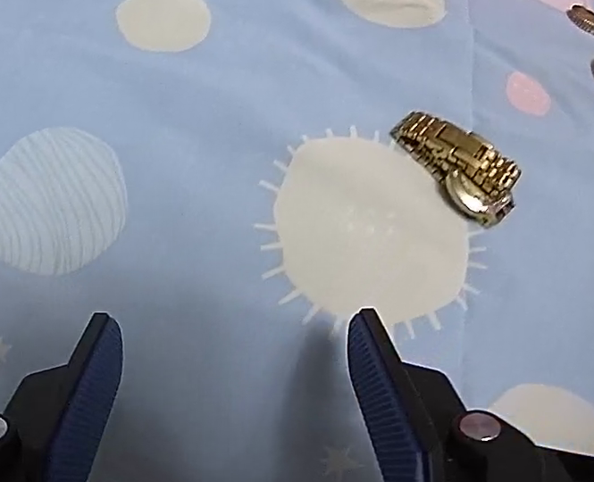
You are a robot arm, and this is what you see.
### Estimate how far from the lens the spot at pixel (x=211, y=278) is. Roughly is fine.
Approx. 15 cm.

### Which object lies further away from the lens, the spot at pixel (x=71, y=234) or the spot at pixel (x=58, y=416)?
The spot at pixel (x=71, y=234).

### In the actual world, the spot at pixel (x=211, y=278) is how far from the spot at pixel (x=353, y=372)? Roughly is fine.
Approx. 5 cm.

